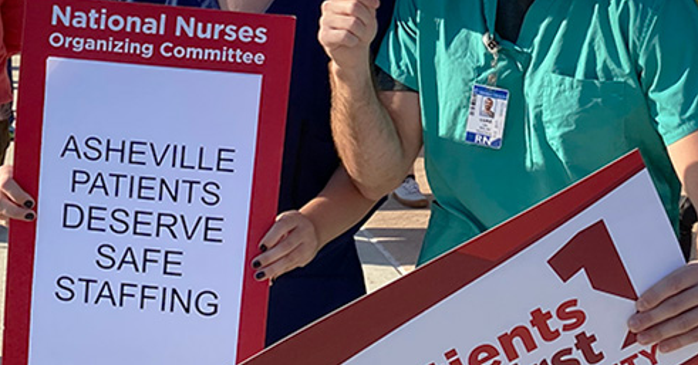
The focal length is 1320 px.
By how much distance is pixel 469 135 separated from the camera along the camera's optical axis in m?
2.28

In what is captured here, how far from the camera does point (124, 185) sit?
2507 millimetres

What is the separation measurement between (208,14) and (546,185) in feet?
2.26

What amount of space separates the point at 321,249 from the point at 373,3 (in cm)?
58

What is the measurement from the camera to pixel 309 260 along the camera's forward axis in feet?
8.15

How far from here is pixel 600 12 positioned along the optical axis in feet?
7.19

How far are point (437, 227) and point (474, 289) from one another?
1.35ft

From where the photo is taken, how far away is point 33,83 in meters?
2.51

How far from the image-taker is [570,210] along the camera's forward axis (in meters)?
1.99

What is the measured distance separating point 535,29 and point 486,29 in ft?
0.30

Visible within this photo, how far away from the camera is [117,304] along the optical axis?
8.26 ft

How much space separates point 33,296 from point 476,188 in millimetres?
865

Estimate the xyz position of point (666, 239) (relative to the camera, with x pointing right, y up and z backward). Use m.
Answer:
(0.49, -0.09, -2.00)

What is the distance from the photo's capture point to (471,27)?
2.31m

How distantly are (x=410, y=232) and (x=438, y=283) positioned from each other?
4.80m

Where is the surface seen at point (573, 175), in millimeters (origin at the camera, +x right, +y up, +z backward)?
(380, 11, -2214)

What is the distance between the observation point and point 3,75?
4295 millimetres

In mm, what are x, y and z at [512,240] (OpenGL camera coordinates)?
(251, -90, -2023)
